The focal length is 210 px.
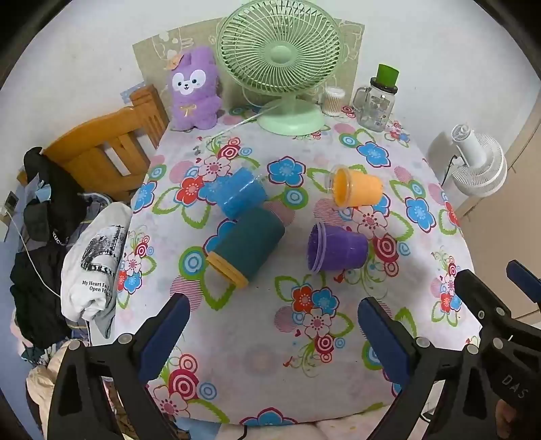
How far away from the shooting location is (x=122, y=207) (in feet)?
1.818

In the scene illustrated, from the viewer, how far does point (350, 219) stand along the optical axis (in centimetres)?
34.0

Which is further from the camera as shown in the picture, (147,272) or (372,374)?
(147,272)

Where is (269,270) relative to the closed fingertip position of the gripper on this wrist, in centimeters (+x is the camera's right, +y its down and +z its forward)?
(-0.4, 1.8, 17.6)

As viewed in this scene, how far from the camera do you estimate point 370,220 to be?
338 mm

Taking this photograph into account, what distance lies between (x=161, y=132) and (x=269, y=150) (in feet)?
1.186

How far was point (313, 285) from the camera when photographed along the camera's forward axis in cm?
29.5

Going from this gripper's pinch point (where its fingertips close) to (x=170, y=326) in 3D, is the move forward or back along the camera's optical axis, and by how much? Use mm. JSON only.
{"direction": "back", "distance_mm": 46}

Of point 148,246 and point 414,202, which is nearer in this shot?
point 148,246

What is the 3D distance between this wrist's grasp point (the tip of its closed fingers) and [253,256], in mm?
143

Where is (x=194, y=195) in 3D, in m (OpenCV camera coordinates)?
(-0.150, -0.077, 0.375)

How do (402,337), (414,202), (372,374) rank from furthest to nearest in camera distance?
(414,202)
(372,374)
(402,337)

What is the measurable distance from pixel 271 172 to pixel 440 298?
0.401 metres

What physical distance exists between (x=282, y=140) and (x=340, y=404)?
0.514 m

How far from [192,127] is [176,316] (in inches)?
20.94

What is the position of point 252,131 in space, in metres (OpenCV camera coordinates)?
(-0.047, -0.254, 0.458)

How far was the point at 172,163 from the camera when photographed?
42.0 cm

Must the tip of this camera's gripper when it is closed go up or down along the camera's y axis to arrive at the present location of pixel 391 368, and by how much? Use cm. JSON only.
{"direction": "down", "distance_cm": 2.2}

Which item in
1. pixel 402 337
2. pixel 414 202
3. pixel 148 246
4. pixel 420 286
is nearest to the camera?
pixel 402 337

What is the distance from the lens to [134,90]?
0.391 metres

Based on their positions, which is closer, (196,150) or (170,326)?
(170,326)

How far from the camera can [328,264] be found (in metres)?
0.256

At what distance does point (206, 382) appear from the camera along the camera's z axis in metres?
0.231

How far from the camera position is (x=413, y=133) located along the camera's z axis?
1.968 ft

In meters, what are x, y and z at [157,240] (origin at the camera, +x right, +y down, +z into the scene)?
(-0.206, 0.008, 0.334)

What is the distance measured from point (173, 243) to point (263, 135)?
1.030ft

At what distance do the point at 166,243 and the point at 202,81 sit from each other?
0.380 metres
